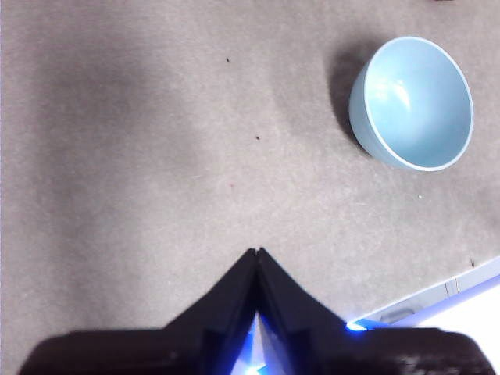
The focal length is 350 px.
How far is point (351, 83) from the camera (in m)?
0.356
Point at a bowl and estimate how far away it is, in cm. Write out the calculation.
Location: (412, 103)
Opposite edges: (400, 167), (425, 40)
Apparent span = √((425 - 400)² + (167 - 40)²) = 129 px
True span ≈ 12.0 cm
Depth = focal length · true span / apparent span = 350 · 12.0 / 129 = 32.6 cm
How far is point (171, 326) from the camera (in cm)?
8.0
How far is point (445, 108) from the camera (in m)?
0.343
